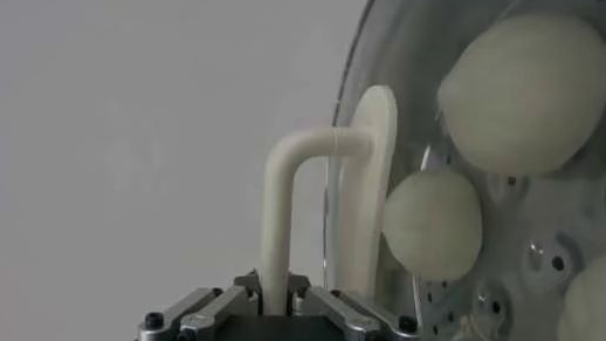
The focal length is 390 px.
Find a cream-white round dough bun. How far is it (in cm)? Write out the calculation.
Location: (525, 86)
Endpoints: (466, 48), (588, 136)
Apparent size = sqrt((588 - 466)^2 + (136 - 48)^2) = 150 px
True size ≈ 6.9 cm
Depth = focal length * true size / apparent size = 390 * 6.9 / 150 = 17.9 cm
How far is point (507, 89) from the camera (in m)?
0.18
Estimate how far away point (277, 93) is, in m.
0.49
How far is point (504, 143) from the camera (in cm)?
18.2
